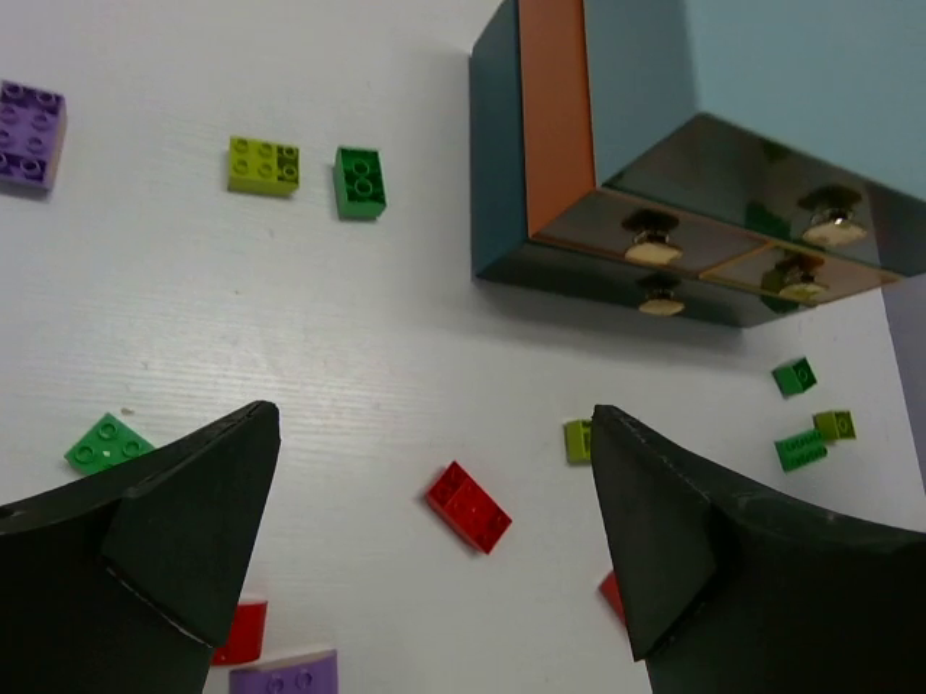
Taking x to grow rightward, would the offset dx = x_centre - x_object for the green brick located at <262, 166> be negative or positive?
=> positive
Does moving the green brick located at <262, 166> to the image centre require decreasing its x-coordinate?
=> no
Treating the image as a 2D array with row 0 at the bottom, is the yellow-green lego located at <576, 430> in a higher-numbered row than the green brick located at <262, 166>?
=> no
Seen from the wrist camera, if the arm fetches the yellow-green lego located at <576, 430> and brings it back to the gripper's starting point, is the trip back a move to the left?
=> yes
